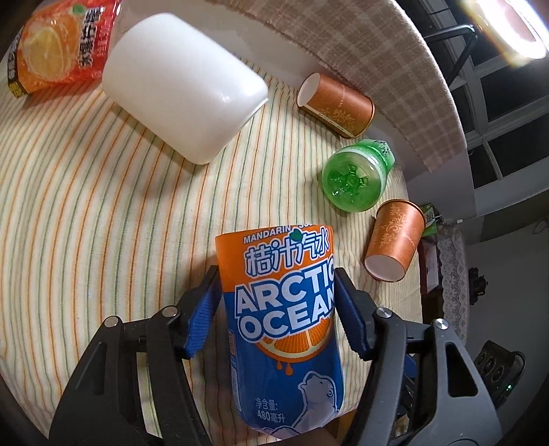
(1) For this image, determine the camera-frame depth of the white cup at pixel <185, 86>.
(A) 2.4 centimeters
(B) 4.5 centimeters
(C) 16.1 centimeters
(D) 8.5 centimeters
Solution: D
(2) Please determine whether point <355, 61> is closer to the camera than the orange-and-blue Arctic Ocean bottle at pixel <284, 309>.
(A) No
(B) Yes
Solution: A
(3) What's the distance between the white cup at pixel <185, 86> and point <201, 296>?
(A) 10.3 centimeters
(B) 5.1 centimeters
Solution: A
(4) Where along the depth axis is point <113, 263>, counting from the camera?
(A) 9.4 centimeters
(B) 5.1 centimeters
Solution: A
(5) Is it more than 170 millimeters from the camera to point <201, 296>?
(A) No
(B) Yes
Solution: A
